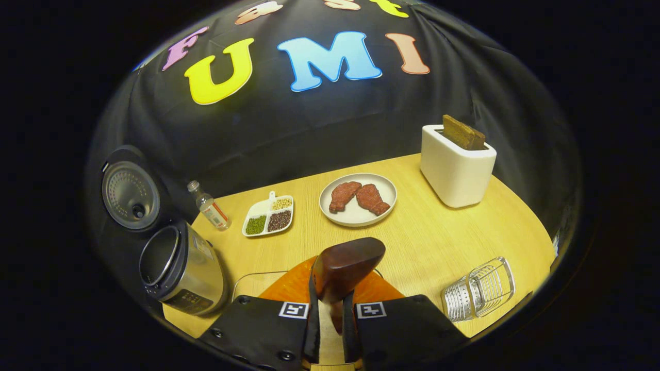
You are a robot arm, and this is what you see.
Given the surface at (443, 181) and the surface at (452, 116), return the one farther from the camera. The surface at (452, 116).
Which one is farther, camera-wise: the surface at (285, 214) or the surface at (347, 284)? The surface at (285, 214).
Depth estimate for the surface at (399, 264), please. Approx. 26.4 centimeters.
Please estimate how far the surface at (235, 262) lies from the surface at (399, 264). Approx. 39.2 centimeters.
